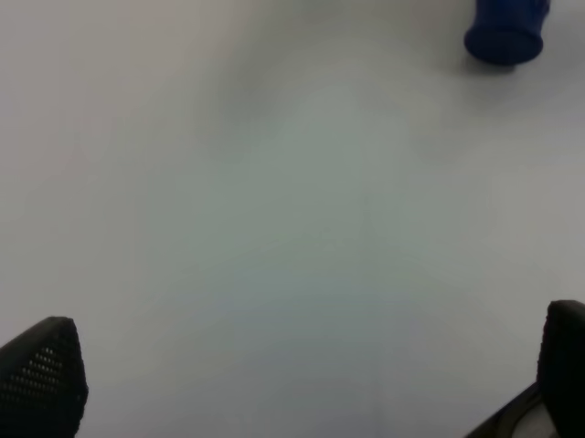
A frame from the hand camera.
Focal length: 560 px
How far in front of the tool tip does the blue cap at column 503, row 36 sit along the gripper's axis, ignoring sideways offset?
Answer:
Roughly 271 millimeters.
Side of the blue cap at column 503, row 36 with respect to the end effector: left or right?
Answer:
That's right.
